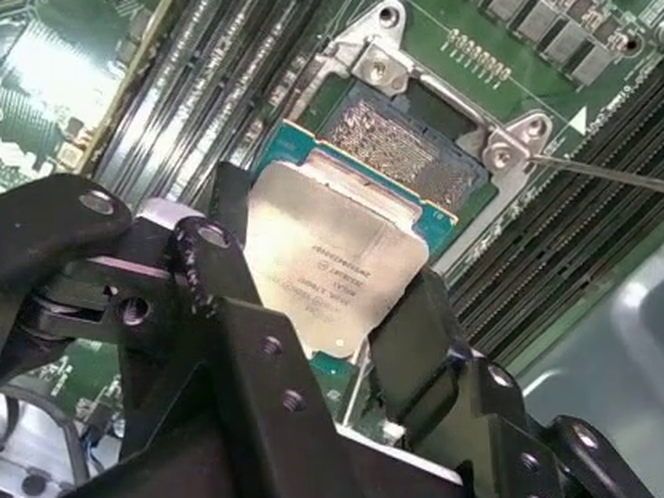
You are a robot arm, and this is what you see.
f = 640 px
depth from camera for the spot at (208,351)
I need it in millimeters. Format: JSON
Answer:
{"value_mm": 88}
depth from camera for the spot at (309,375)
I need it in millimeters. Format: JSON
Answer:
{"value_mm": 87}
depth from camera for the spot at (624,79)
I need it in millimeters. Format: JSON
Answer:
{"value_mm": 193}
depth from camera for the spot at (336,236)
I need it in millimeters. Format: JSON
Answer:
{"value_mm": 145}
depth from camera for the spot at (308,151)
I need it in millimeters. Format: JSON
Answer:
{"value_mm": 141}
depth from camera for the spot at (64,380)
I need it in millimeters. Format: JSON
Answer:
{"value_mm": 237}
